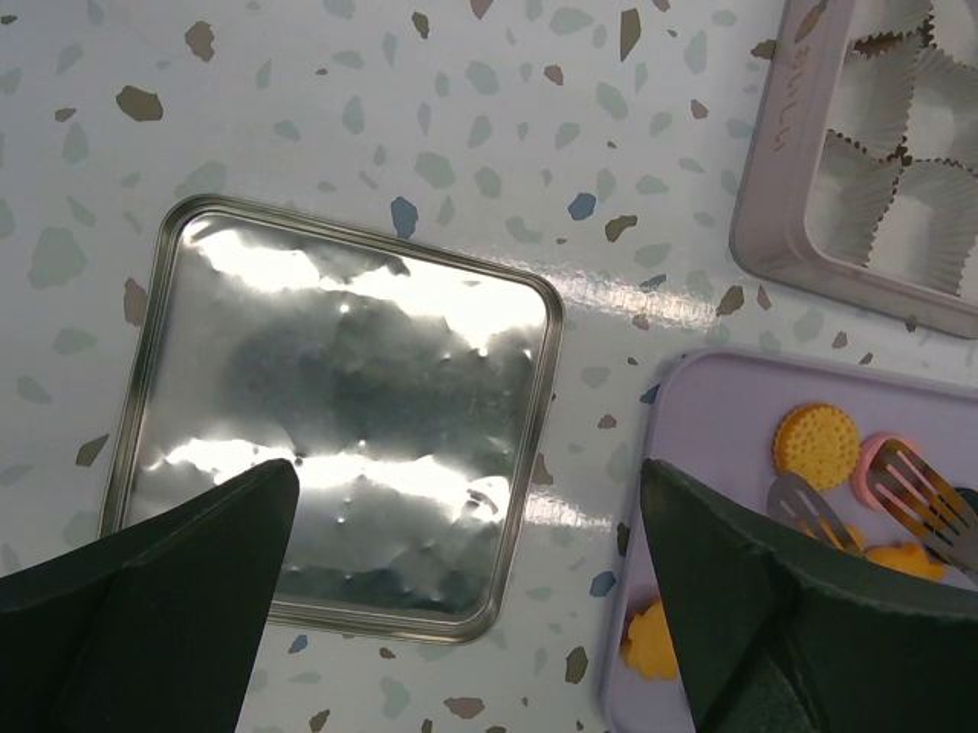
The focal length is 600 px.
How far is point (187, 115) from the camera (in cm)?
26.2
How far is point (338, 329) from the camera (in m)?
0.28
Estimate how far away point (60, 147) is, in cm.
25.3
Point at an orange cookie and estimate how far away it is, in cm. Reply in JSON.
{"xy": [816, 442], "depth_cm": 31.8}
